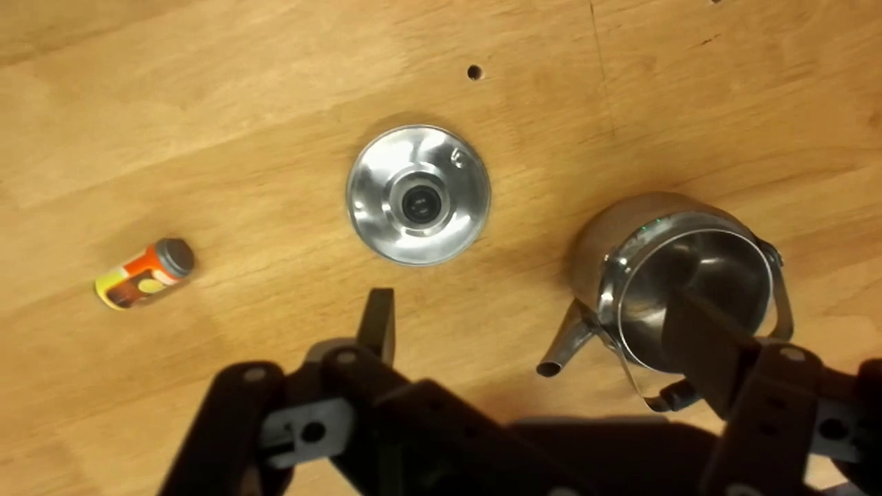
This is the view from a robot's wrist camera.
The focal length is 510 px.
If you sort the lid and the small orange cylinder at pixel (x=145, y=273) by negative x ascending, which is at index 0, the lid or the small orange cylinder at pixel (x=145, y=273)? The lid
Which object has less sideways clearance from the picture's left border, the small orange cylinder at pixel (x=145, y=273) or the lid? The small orange cylinder
